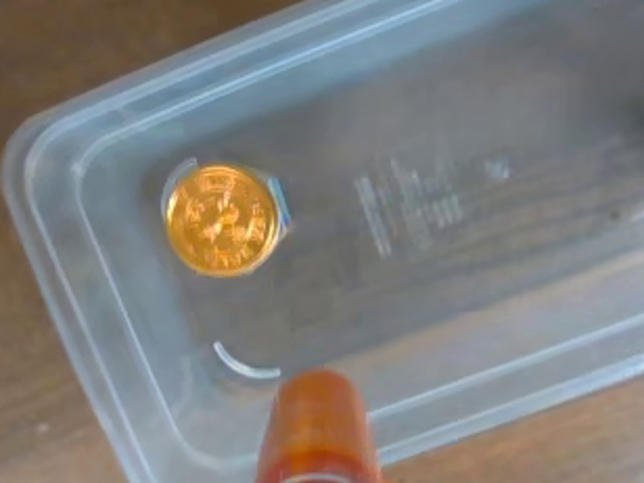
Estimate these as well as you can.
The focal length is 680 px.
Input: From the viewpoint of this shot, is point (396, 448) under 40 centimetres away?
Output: Yes
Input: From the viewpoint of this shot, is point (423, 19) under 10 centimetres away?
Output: No
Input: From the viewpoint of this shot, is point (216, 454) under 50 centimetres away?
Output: Yes
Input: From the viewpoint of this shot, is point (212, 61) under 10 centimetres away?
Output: No
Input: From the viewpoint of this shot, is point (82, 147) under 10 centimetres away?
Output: No
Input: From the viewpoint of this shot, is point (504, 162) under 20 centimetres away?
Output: No
